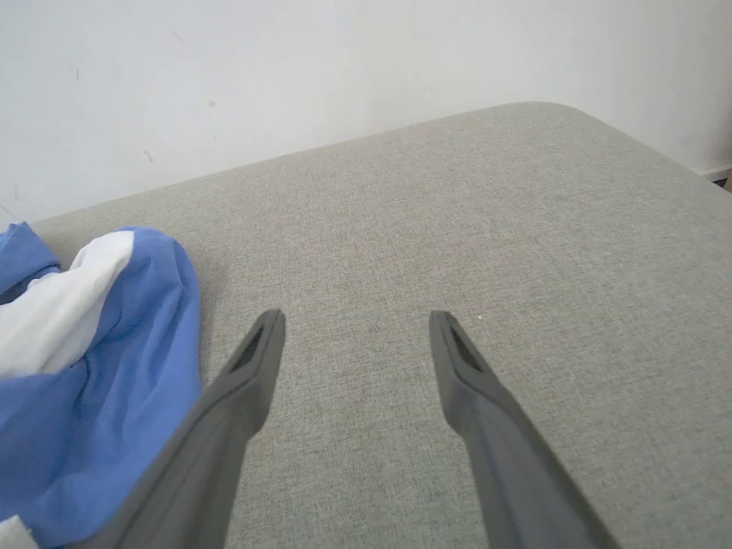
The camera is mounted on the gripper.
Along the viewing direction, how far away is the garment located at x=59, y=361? 19.0 cm
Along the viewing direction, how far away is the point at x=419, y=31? 51.2 cm
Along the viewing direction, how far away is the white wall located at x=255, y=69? 51.1 cm
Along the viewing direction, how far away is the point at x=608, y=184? 29.9 cm
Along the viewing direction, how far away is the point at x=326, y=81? 53.6 cm
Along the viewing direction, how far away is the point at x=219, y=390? 7.8 cm
